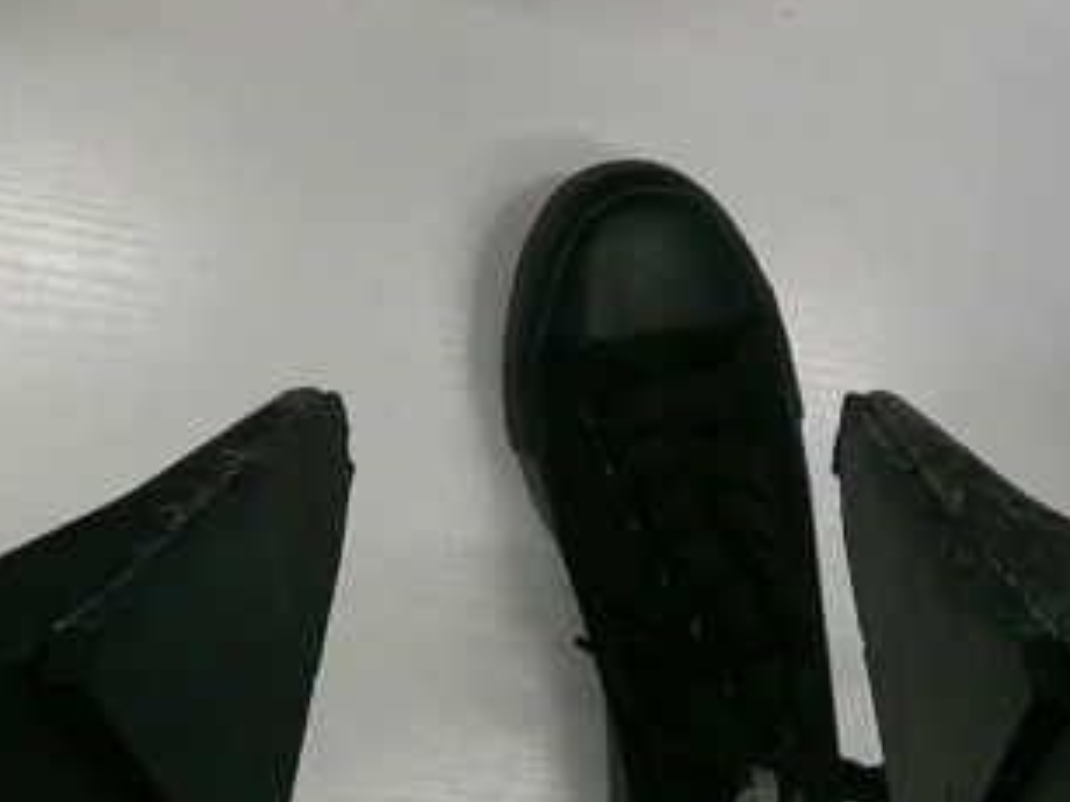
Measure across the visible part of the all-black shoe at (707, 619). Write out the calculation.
True span ~ 6.5 cm
Edges: (587, 645), (816, 596)
Span in pixels = sqrt((816 - 587)**2 + (645 - 596)**2) = 234 px
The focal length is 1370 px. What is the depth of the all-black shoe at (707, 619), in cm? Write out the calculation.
Distance from the camera = focal length * true span / span in pixels = 1370 * 6.5 / 234 = 38.1 cm
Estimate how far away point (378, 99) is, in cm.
41.1
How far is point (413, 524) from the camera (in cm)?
40.1
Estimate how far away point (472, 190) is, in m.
0.418
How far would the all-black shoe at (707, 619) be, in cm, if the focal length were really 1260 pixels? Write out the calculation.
Distance from the camera = focal length * true span / span in pixels = 1260 * 6.5 / 234 = 35.0 cm
